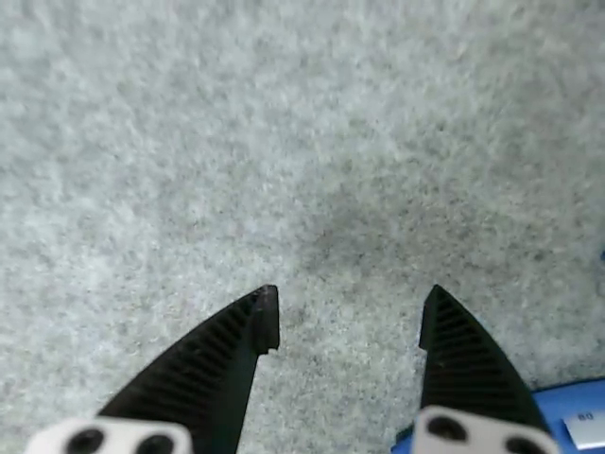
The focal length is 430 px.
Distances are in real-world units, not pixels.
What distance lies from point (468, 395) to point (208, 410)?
0.050 meters

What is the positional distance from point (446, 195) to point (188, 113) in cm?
8.1

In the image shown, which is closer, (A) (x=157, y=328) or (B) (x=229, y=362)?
(B) (x=229, y=362)

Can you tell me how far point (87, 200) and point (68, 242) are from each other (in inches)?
0.63

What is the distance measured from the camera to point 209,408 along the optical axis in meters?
0.084

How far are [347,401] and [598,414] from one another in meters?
0.080

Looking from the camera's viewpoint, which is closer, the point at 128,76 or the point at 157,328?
the point at 128,76

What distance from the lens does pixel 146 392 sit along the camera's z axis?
86 millimetres

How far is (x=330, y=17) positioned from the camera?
4.61 inches

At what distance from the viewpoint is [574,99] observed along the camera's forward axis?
0.122 meters

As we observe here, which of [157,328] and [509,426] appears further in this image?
[157,328]

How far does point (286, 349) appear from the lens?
0.148 meters

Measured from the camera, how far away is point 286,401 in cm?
15.5

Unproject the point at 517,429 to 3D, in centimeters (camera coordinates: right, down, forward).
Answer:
(3.8, 3.5, 7.3)

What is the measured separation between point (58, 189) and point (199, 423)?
0.090 metres

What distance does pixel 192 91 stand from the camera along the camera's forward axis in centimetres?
12.4

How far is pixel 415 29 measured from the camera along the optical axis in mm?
118

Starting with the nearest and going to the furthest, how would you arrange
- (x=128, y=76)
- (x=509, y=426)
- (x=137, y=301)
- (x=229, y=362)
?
(x=509, y=426) → (x=229, y=362) → (x=128, y=76) → (x=137, y=301)

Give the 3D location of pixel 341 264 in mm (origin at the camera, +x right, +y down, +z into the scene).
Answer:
(16, 13, 139)

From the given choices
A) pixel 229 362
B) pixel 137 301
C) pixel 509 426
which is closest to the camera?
pixel 509 426

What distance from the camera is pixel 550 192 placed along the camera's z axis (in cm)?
13.0

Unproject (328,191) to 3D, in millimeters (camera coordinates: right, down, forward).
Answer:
(11, -10, 132)

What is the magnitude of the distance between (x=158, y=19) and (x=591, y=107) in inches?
4.88
